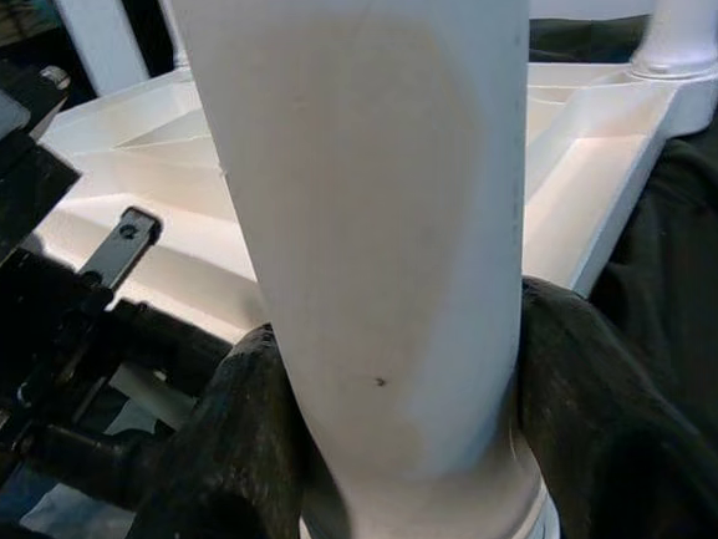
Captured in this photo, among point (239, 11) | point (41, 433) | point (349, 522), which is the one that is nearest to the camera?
point (239, 11)

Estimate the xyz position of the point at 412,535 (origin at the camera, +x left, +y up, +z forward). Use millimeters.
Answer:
(-8, -40, 76)

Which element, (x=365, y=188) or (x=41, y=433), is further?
(x=41, y=433)

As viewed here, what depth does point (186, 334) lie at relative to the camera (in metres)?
0.150

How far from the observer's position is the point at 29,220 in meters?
0.089

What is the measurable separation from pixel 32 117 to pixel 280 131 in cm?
6.7

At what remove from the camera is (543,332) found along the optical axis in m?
0.071

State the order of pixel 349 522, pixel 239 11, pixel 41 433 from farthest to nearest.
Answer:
1. pixel 41 433
2. pixel 349 522
3. pixel 239 11

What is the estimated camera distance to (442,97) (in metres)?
0.051

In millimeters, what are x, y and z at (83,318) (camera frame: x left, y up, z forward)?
(68, -12, 124)

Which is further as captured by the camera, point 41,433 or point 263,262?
point 41,433

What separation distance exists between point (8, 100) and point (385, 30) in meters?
0.076

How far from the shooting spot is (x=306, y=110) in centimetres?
5.1

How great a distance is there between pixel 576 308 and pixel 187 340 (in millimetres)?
113

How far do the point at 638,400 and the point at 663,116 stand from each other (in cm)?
29.8

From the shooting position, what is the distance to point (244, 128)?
5.4 cm

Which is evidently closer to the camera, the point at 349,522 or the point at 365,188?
the point at 365,188

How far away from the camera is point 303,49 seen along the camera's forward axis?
49 millimetres

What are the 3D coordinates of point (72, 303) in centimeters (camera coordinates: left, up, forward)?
(7.0, -0.8, 12.2)

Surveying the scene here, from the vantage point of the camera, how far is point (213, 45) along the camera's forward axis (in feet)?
0.171

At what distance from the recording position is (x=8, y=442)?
0.111m

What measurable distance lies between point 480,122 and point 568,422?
0.039 m

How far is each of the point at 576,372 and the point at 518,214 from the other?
2.2cm
